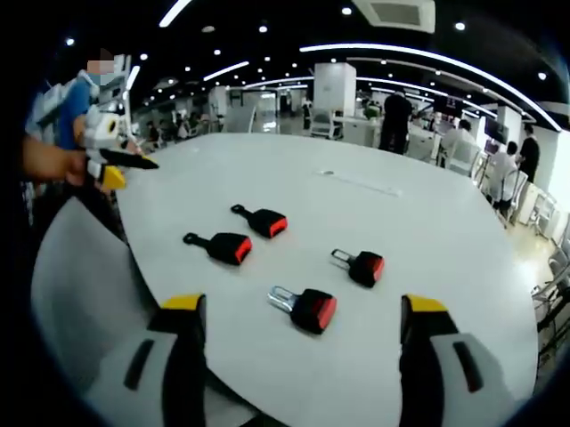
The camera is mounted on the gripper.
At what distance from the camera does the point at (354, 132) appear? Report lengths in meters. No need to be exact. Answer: I'd estimate 2.81 meters.
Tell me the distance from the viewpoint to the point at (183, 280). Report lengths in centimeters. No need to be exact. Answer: Estimated at 26 centimeters.
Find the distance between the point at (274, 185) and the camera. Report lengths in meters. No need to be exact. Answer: Approximately 0.55 meters.
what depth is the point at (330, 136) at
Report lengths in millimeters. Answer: It's roughly 3013 millimeters from the lens.
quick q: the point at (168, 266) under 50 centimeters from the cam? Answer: Yes.
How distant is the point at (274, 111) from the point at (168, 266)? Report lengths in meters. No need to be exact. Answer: approx 6.26 meters
